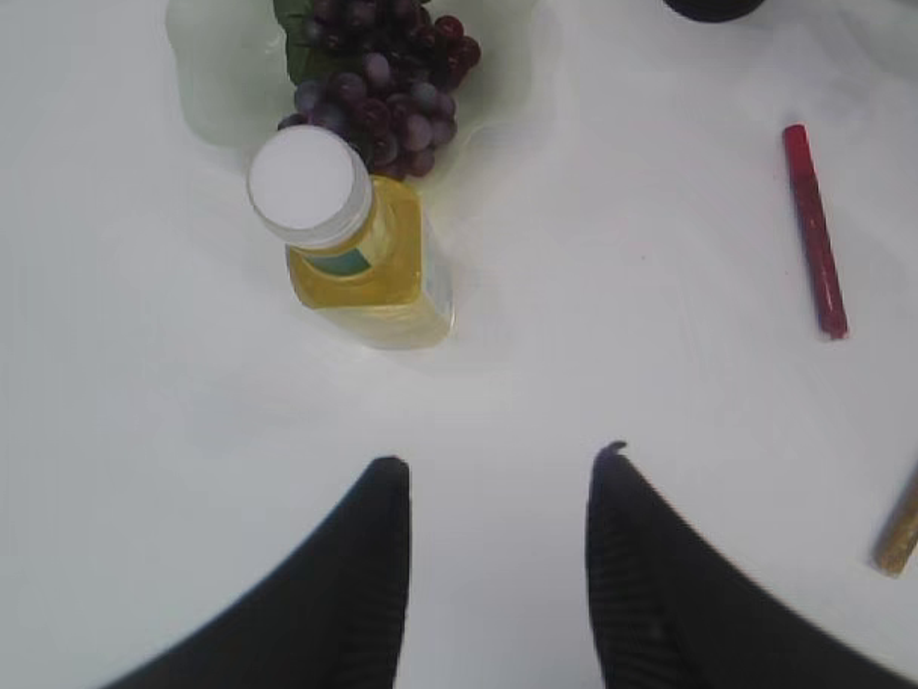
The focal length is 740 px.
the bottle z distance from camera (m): 0.274
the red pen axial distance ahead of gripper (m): 0.321
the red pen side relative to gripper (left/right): right
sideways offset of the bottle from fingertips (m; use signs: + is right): -0.052
